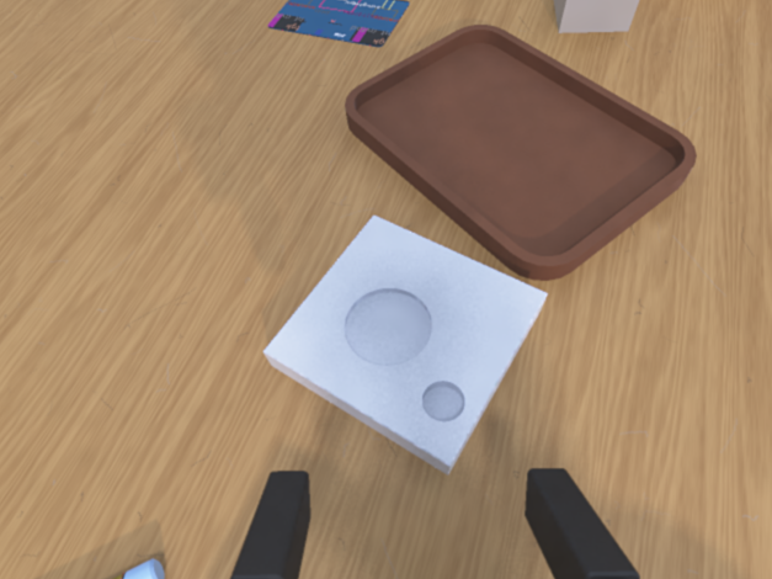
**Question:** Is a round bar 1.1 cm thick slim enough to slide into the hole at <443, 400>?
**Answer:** Yep

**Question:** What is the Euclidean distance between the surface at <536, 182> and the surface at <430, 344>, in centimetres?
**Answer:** 11.1

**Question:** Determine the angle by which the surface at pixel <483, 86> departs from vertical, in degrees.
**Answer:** 90

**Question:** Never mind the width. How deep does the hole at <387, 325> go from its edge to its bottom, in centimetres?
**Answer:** 0.3

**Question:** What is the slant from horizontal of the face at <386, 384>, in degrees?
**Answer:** 0

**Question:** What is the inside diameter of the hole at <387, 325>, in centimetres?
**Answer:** 3.6

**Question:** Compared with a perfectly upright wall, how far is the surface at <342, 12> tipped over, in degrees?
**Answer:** 90

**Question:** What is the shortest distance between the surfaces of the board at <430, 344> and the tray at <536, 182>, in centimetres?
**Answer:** 1.2

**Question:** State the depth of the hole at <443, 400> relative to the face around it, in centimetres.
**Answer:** 0.6

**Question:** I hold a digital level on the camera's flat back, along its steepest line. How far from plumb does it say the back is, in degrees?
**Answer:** 57

